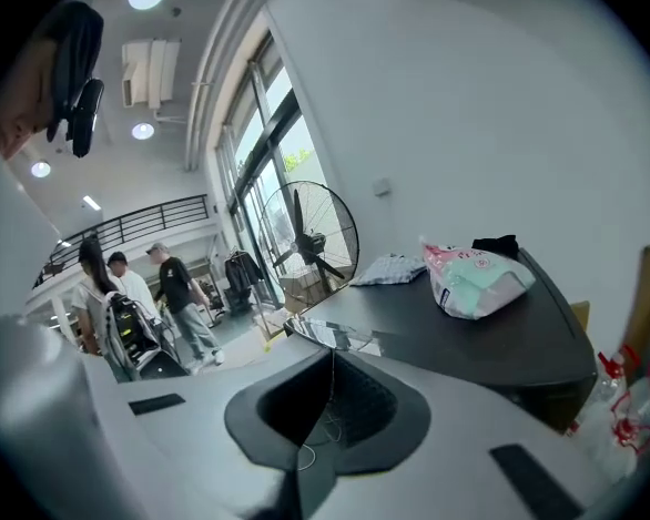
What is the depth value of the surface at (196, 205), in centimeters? 404
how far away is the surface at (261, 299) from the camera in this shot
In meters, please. 3.75
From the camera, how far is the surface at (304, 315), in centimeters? 48
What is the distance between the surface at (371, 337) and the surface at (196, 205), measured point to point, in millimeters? 5566
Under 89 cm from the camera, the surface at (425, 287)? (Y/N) Y.
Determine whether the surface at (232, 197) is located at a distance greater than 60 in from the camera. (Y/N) Y.
